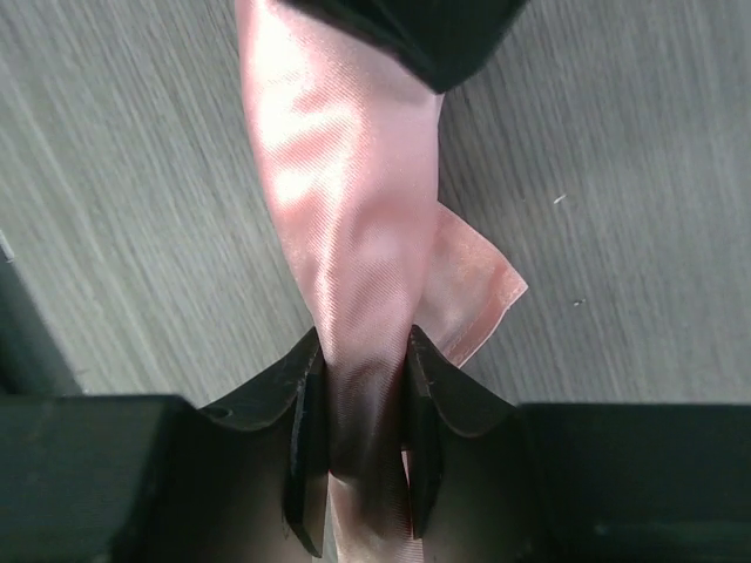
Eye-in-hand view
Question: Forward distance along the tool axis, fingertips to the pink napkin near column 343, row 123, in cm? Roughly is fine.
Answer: The pink napkin near column 343, row 123 is 1 cm ahead.

